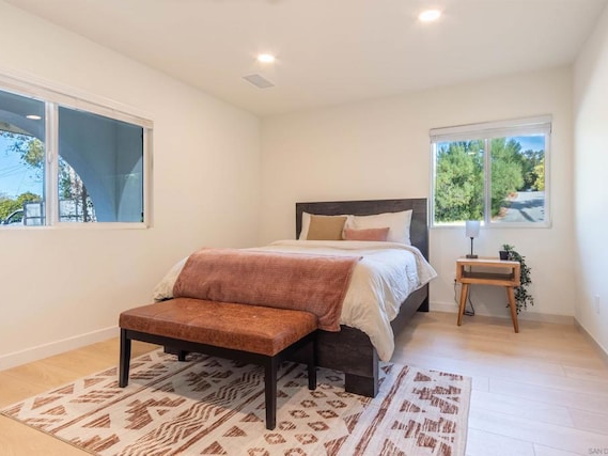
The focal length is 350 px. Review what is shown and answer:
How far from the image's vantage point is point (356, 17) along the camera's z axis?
2440 millimetres

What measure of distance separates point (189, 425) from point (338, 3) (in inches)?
102

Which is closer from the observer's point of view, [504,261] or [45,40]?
[45,40]

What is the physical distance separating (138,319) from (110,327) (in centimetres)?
131

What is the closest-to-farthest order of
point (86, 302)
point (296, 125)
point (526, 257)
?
point (86, 302)
point (526, 257)
point (296, 125)

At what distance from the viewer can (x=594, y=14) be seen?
8.00 feet

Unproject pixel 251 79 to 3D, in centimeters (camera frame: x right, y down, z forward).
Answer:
(-53, -149, 350)

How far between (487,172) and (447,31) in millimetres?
1599

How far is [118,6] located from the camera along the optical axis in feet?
7.63

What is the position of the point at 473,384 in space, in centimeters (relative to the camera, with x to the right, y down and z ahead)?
(97, 90, 202)

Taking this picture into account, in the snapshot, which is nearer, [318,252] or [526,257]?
[318,252]

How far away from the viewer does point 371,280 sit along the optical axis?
194 centimetres

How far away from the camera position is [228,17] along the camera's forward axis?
2453 millimetres

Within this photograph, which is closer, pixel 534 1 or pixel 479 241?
pixel 534 1

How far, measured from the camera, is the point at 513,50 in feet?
9.68

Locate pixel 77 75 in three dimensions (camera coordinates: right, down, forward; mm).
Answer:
(-1727, -1164, 2651)

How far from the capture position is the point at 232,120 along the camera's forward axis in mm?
4287

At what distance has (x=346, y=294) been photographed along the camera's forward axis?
75.6 inches

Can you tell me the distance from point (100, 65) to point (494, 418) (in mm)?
3565

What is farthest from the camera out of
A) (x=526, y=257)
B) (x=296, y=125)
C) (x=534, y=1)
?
(x=296, y=125)

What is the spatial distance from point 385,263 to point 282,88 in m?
2.36

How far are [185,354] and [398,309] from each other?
1.48m

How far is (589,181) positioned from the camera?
2.73 metres
